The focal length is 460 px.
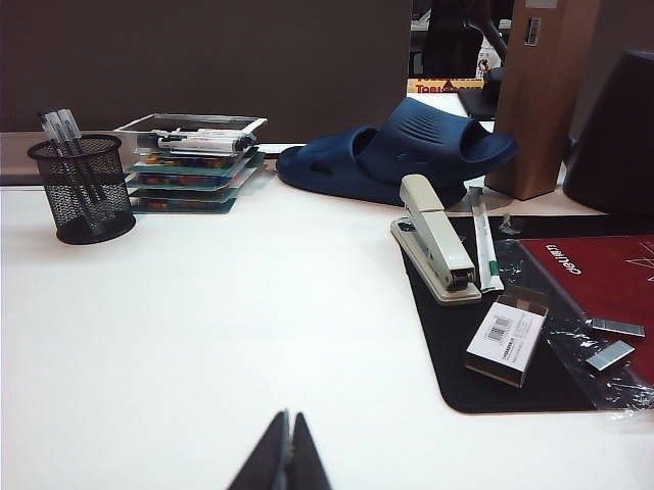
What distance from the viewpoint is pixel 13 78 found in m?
0.713

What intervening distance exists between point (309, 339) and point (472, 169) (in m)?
0.290

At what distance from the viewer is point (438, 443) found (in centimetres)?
27.5

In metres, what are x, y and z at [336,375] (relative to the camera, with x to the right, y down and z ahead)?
(0.003, 0.092, 0.325)

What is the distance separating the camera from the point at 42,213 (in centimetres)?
57.6

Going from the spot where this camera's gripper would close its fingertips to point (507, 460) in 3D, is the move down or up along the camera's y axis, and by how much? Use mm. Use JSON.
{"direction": "down", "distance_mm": 86}

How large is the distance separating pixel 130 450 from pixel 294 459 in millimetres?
236

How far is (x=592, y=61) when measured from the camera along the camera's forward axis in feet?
2.190

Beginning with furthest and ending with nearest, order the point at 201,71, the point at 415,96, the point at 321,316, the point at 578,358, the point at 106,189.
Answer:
the point at 415,96 > the point at 201,71 > the point at 106,189 > the point at 321,316 > the point at 578,358

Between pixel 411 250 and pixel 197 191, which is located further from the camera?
pixel 197 191

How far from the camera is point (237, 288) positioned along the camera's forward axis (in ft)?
1.387

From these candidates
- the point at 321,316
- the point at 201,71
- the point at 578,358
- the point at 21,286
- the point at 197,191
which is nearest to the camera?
the point at 578,358

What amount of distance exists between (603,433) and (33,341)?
40.5cm

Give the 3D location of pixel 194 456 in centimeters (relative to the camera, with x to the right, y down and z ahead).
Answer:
(-8.0, 12.3, 27.0)

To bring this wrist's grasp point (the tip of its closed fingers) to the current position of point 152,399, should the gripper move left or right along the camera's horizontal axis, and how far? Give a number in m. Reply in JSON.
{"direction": "left", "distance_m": 0.110}

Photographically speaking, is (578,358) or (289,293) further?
(289,293)

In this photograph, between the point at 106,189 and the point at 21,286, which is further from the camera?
the point at 106,189

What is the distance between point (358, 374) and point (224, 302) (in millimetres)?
142

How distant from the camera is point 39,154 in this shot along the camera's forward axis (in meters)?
0.497

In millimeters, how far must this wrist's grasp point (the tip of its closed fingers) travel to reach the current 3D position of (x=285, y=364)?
246

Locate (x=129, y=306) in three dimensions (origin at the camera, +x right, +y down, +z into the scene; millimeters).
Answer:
(-175, 54, 401)

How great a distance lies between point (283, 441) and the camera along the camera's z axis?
3.55 inches

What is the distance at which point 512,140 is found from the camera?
543mm

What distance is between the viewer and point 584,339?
34.6 centimetres

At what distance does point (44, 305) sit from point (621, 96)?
24.49 inches

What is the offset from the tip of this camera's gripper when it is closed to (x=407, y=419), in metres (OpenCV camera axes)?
(0.055, 0.073, 0.195)

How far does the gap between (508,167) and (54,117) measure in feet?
1.772
